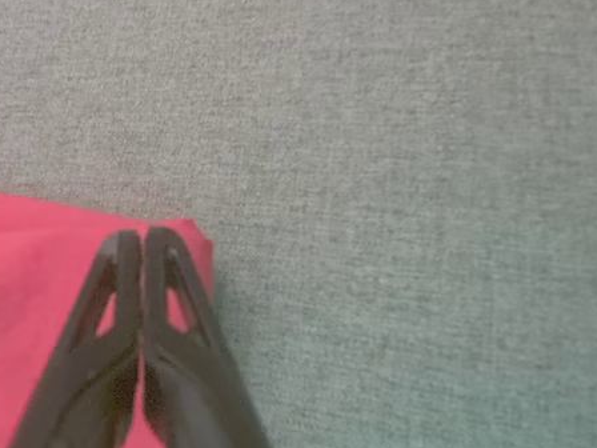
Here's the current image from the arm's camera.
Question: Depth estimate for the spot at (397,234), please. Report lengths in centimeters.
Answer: about 16.1cm

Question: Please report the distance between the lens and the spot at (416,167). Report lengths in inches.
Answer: about 6.5in

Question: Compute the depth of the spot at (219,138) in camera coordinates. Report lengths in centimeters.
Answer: about 17.8cm

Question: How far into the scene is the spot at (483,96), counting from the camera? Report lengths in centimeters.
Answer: about 16.9cm

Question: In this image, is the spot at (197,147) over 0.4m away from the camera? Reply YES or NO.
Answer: NO

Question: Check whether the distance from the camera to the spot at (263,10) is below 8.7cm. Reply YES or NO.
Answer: NO

